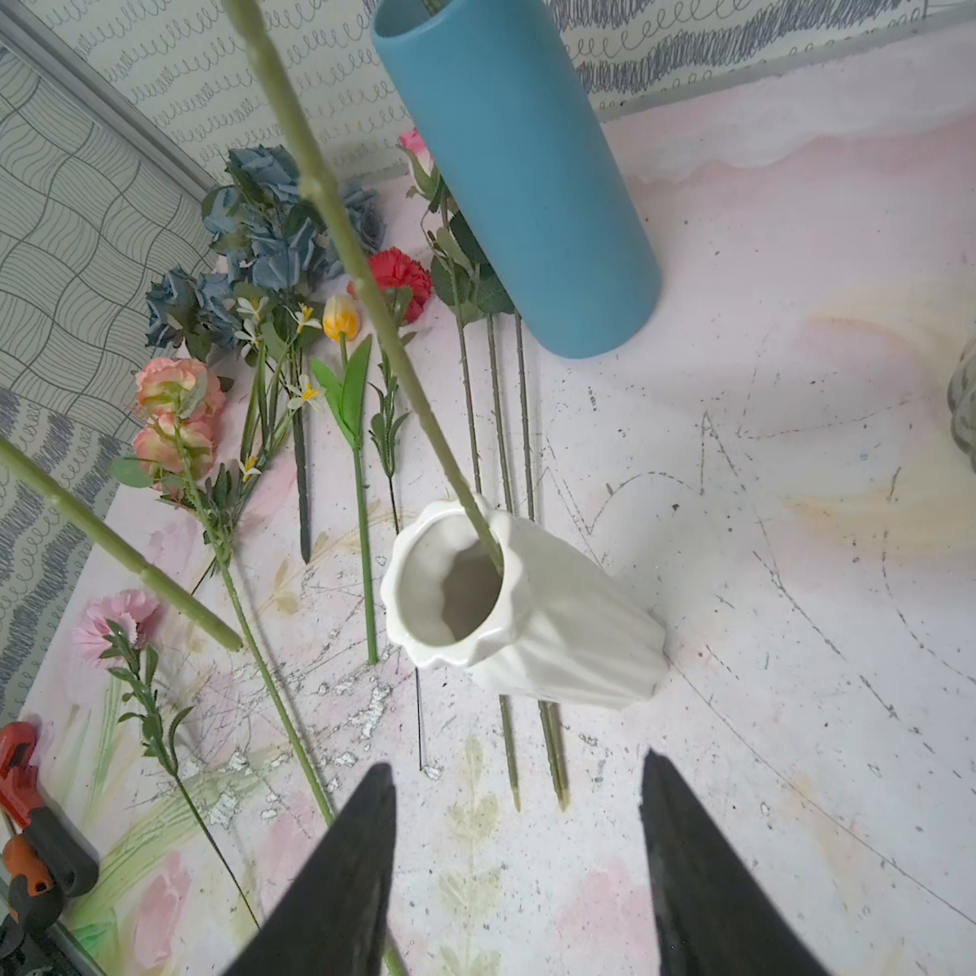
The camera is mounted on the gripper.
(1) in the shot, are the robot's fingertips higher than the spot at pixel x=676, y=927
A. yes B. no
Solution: A.
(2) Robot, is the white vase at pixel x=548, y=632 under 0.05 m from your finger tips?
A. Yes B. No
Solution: B.
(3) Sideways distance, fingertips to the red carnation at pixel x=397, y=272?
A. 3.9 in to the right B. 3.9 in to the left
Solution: B.
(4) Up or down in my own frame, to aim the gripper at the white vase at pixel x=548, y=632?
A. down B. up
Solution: A.
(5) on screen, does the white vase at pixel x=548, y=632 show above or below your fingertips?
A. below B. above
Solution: B.
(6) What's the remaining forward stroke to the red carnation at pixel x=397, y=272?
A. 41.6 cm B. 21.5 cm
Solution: A.
